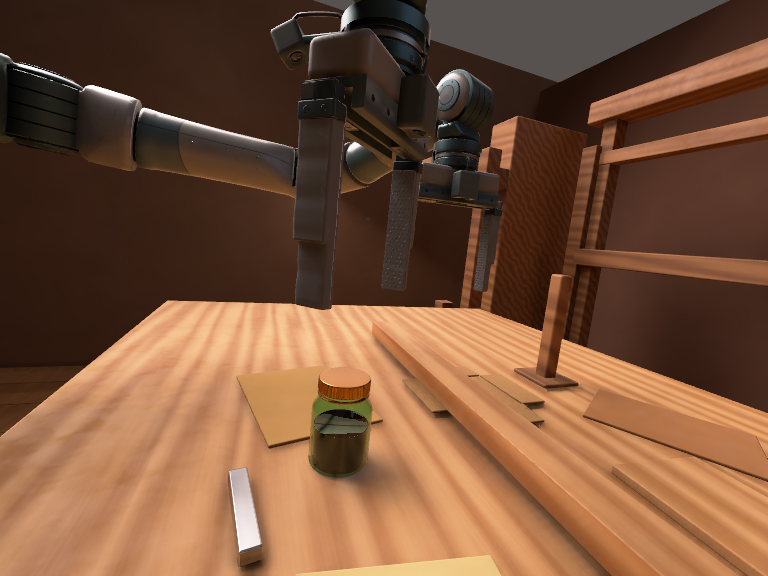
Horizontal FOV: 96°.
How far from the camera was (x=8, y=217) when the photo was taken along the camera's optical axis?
2.03 metres

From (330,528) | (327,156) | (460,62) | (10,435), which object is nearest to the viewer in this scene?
(327,156)

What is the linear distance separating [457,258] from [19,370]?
124.73 inches

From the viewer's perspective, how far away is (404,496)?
0.35m

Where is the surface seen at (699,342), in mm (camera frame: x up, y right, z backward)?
(-300, 1739, -1904)

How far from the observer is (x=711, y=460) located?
0.47 m

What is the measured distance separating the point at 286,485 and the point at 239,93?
264.4cm

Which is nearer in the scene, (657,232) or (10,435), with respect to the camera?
(10,435)

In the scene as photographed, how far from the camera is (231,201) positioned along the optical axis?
242.2cm

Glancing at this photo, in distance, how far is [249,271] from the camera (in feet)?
8.32

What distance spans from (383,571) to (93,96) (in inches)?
28.59

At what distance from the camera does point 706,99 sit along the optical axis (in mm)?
1327

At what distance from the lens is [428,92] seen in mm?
249

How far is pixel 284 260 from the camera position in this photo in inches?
102.71

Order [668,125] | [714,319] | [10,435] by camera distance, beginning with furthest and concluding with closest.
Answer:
1. [668,125]
2. [714,319]
3. [10,435]

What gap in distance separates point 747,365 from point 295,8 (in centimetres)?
339.5

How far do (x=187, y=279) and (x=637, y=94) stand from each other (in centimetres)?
273.0

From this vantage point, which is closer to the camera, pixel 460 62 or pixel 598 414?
pixel 598 414

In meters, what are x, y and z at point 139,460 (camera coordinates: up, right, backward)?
(-0.183, -0.260, -0.367)

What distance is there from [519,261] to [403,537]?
1.74 metres

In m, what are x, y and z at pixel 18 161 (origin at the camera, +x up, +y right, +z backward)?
(0.736, -2.126, -2.009)

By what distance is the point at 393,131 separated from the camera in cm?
25.7

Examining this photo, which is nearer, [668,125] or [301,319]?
[301,319]
